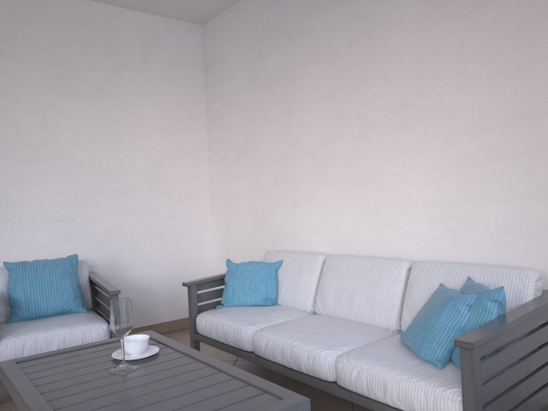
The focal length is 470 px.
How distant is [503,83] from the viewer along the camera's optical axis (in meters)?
2.35

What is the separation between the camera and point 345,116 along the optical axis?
3.19 metres

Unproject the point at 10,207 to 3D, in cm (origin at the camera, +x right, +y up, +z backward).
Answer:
(-198, -1, -357)

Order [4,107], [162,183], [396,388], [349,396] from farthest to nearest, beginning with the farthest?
1. [162,183]
2. [4,107]
3. [349,396]
4. [396,388]

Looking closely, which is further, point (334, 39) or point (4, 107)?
point (4, 107)

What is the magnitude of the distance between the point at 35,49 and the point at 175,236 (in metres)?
1.91

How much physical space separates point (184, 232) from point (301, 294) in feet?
5.50

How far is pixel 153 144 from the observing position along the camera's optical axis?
429cm

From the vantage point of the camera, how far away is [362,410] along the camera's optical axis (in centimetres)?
250

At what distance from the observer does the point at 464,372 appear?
169 centimetres

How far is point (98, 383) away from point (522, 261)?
1980 millimetres

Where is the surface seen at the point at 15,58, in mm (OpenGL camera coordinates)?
(-1972, 1126, -3624)

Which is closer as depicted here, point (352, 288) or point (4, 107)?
point (352, 288)

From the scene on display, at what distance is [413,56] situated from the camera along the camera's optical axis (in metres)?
2.75

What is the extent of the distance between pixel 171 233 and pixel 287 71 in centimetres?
181

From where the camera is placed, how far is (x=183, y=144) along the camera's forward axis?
4.47 metres

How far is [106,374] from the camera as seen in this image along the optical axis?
1876 mm

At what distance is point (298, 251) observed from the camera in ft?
11.1

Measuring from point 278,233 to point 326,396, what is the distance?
1.43 metres

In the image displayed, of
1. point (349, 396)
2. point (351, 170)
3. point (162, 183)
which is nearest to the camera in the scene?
point (349, 396)

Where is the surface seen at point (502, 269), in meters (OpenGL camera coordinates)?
(1.06, -0.30, -2.20)

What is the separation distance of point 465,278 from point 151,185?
286 centimetres

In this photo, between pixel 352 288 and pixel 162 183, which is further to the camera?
pixel 162 183
